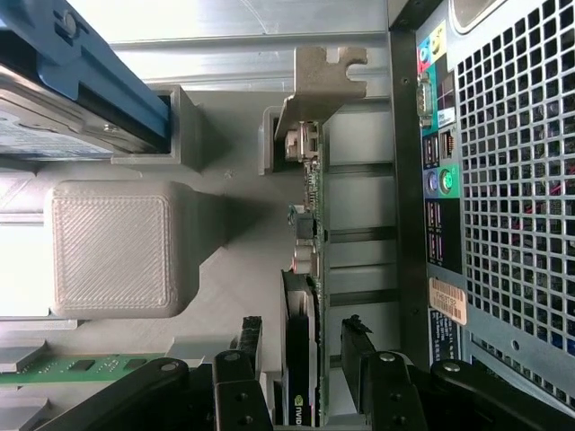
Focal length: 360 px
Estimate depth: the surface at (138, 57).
Close to 210 millimetres.
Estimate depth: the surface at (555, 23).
Close to 107 millimetres.
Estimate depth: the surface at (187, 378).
Close to 94 millimetres.
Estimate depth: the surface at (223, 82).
Close to 212 millimetres.
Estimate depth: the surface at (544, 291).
Close to 118 millimetres.
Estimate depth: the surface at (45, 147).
Close to 156 millimetres.
